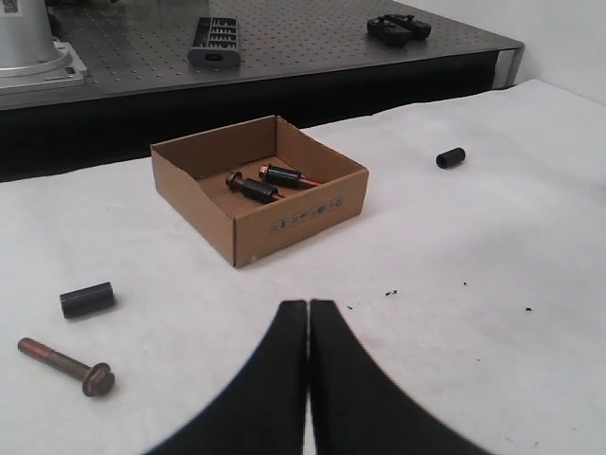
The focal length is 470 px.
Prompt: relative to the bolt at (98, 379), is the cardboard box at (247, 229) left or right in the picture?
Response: right

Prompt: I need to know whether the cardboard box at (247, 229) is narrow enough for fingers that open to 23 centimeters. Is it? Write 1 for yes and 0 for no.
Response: 1

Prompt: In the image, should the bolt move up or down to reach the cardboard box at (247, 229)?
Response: up

